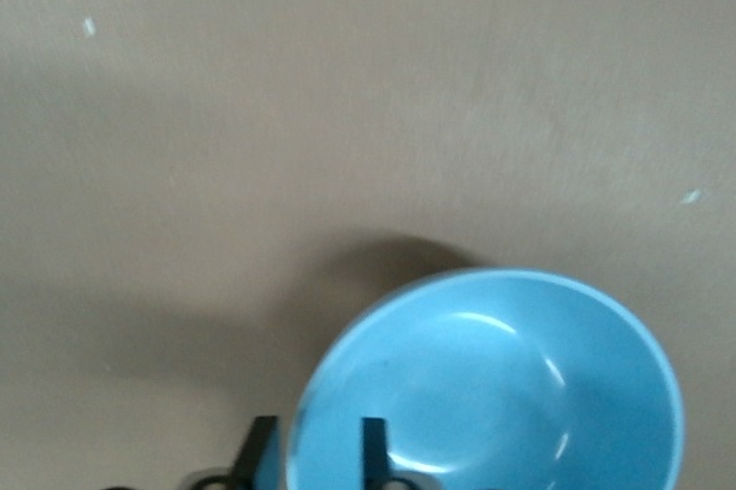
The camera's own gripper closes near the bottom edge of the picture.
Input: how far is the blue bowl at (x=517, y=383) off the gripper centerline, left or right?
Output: Looks like 75 mm to the right.
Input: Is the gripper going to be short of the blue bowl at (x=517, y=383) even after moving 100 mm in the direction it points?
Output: no
